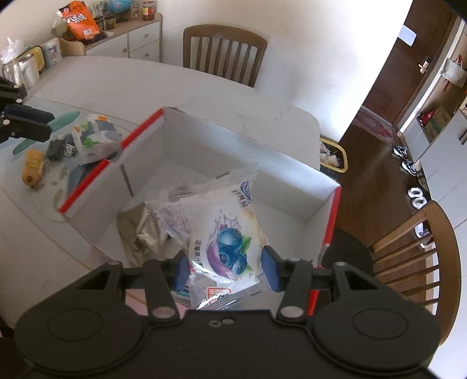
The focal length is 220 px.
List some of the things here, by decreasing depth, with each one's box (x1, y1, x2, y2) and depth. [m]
1. shoe: [393, 145, 408, 159]; 1.854 m
2. shoe: [401, 159, 417, 177]; 1.744 m
3. yellow trash bin: [320, 138, 348, 173]; 1.250 m
4. white drawer cabinet: [130, 41, 159, 62]; 1.057 m
5. wooden chair: [183, 25, 267, 87]; 0.910 m
6. white drawer cabinet: [128, 23, 160, 52]; 0.898 m
7. white drawer cabinet: [86, 34, 128, 58]; 0.792 m
8. white plastic snack package: [72, 114, 122, 165]; 0.326 m
9. white open box: [60, 108, 340, 263]; 0.323 m
10. white plastic snack package: [147, 164, 266, 308]; 0.127 m

